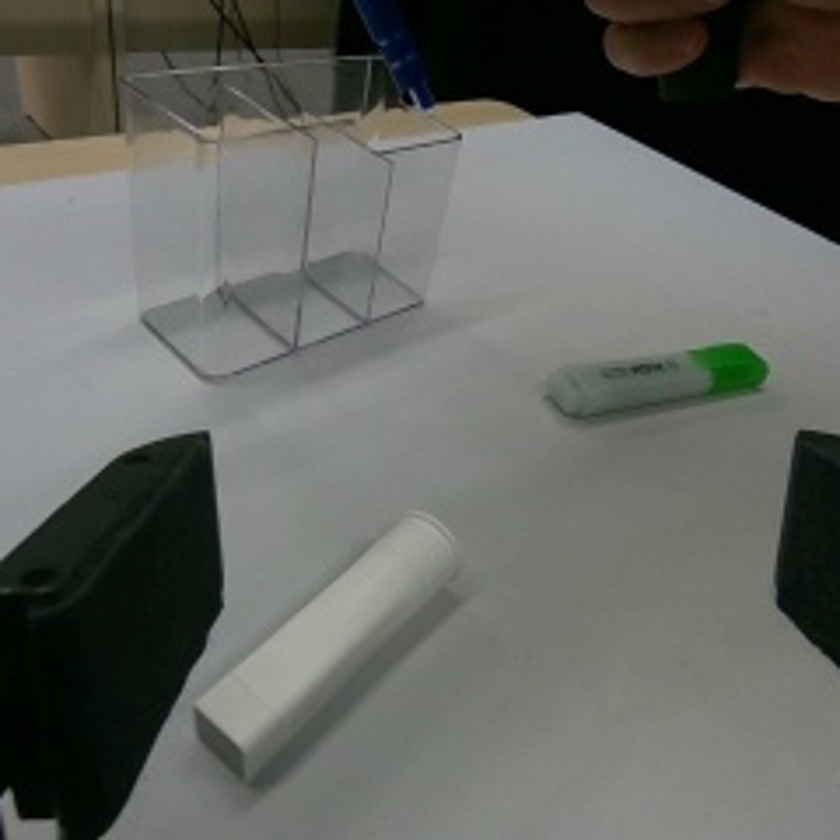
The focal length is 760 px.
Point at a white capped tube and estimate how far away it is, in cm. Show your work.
Pixel: (334, 638)
Edge pixels: (212, 751), (440, 523)
Size in pixels = √((440 − 212)² + (751 − 523)²) = 322 px
Real size ≈ 8.9 cm
Depth = focal length × real size ÷ size in pixels = 760 × 8.9 ÷ 322 = 21.0 cm
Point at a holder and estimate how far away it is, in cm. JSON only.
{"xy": [299, 218], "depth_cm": 28.6}
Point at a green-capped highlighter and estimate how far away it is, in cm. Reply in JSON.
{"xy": [659, 383], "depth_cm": 34.8}
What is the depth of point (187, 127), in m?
0.250
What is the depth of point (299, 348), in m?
0.331
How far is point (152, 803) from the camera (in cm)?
18.4
